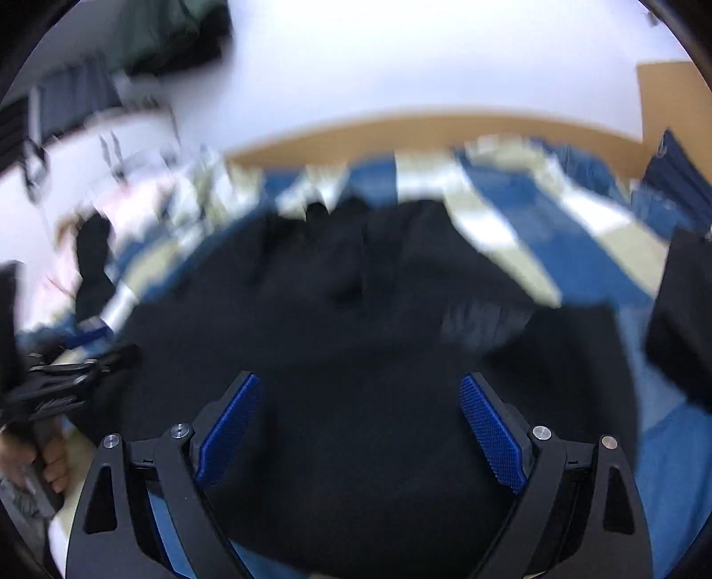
- Estimate how far from the lens the point at column 218, row 205 is. Measure in centimeters.
= 72.0
- Estimate how far from the lens the point at column 491, row 153 is. Measure in centimeters.
= 65.1
- Estimate how far from the lens the point at column 554, row 231 is. Measure in centimeters.
= 33.0
- Estimate how far from the lens the point at column 392, row 234 is. Measure in centimeters.
= 30.8
